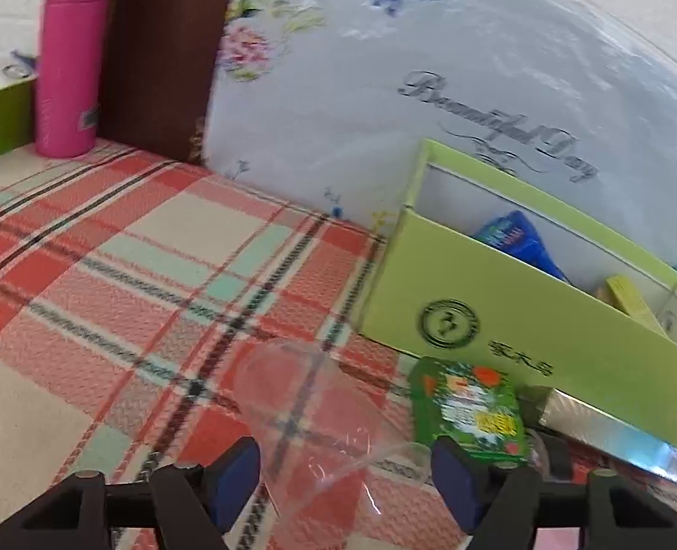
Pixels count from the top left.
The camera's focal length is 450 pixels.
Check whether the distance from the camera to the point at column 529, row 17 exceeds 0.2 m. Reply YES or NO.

YES

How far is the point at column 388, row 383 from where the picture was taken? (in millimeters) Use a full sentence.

Measured from the camera, the point at column 388, row 383 is 245 mm away.

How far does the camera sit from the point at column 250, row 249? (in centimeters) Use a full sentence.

The z-distance from the camera to the point at column 250, row 249 is 31.1 cm.

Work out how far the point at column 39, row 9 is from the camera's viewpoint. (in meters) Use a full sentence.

The depth of the point at column 39, row 9 is 0.367 m.

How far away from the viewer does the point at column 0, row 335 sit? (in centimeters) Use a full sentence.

The depth of the point at column 0, row 335 is 18.8 cm.

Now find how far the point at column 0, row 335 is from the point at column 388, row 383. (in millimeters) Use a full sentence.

Between the point at column 388, row 383 and the point at column 0, row 335, the distance is 217 mm.

